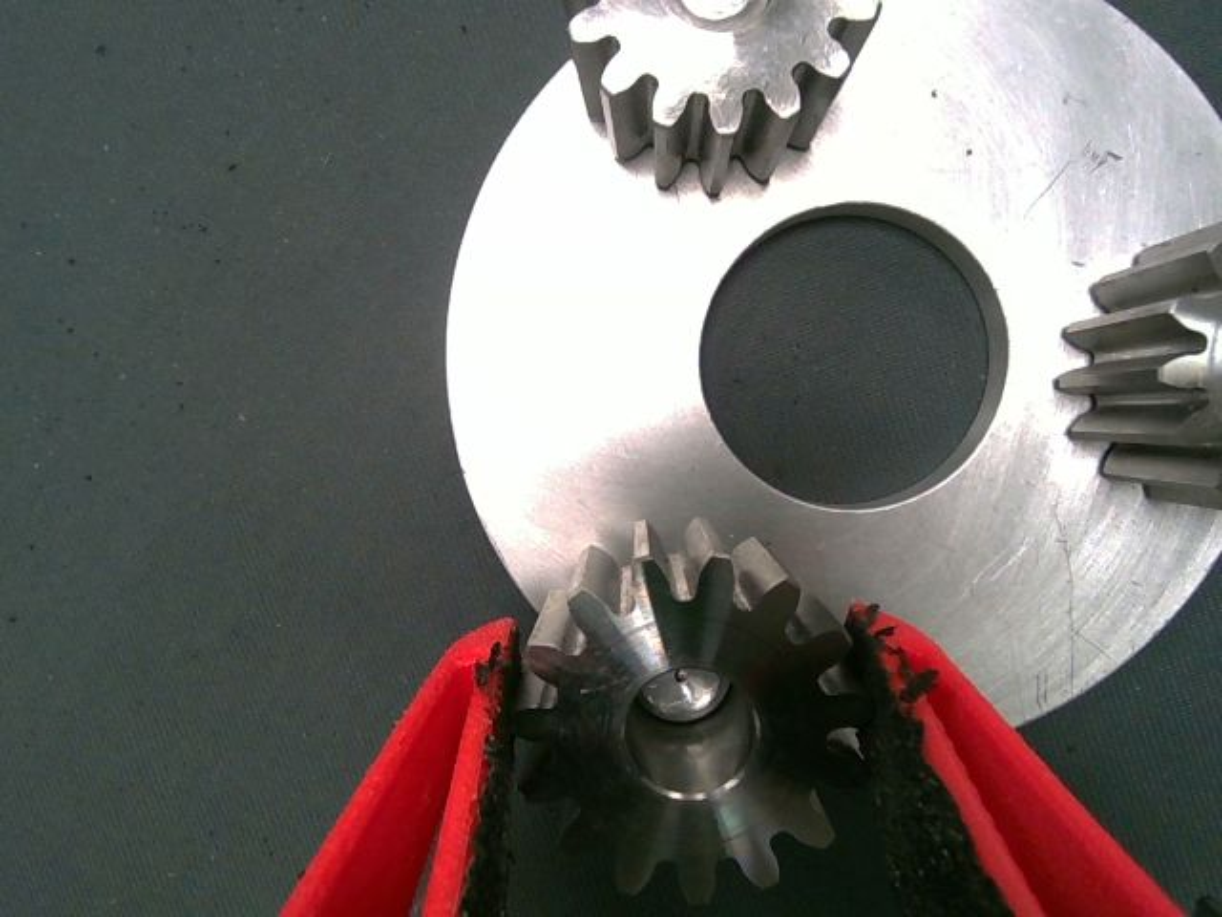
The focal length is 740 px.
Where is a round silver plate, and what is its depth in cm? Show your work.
Position in the image: (1024, 132)
Endpoints: (449, 361), (1081, 361)
Size in the image = 1081 - 449 = 632 px
True size ≈ 10.5 cm
Depth = focal length * true size / size in the image = 740 * 10.5 / 632 = 12.3 cm
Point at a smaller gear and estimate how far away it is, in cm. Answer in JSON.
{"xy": [1152, 377], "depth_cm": 10.0}
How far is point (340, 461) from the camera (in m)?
0.133
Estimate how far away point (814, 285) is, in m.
0.127
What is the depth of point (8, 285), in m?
0.135
